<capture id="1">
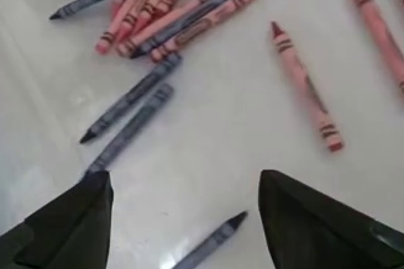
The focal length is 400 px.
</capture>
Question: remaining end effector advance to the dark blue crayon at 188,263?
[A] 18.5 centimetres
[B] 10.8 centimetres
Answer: [B]

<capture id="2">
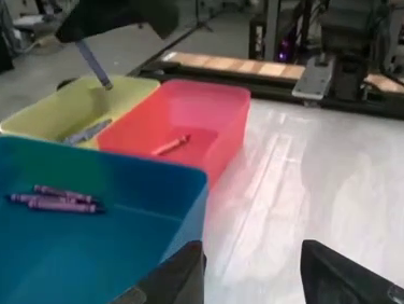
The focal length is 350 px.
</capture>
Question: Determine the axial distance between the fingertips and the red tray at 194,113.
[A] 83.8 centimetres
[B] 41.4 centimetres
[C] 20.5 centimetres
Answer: [B]

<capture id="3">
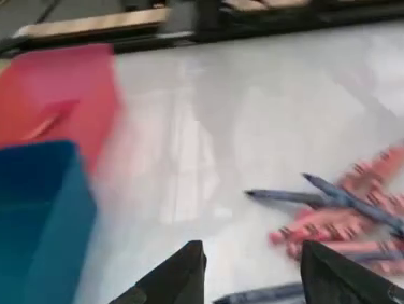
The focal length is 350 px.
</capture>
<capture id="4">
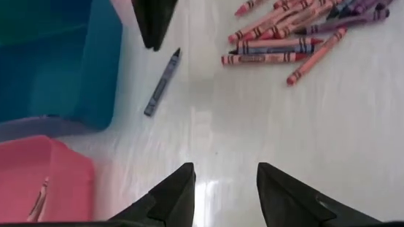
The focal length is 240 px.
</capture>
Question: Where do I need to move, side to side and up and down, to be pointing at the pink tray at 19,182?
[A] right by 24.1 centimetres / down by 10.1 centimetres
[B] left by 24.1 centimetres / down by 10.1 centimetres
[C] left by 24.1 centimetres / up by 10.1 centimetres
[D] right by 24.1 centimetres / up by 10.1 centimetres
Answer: [B]

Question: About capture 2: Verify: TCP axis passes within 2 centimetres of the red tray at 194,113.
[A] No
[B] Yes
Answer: [A]

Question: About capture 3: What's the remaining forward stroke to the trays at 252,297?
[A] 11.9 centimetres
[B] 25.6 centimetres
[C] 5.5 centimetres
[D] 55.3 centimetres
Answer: [A]

